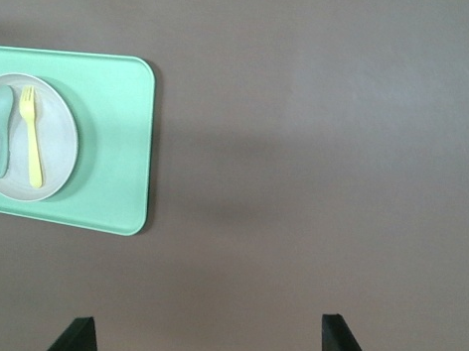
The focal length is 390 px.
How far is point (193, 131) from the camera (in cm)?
54.9
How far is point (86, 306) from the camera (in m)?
0.641
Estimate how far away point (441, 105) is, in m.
0.472
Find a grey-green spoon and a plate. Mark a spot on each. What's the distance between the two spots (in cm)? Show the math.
Grey-green spoon: pixel (1, 103), depth ≈ 57.6 cm
Plate: pixel (57, 135), depth ≈ 59.1 cm
Offset across the image ≈ 9.1 cm
Depth offset = 59.1 - 57.6 = 1.5 cm
Total distance = sqrt(offset across the image^2 + depth offset^2) = sqrt(9.1^2 + 1.5^2) = 9.2 cm
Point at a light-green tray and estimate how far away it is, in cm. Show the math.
Position in the image: (107, 90)
Edges: (34, 217), (47, 50)
Size in pixels = sqrt((47 - 34)^2 + (217 - 50)^2) = 168 px
Physical size ≈ 26.6 cm
Distance = focal length * physical size / size in pixels = 390 * 26.6 / 168 = 61.8 cm
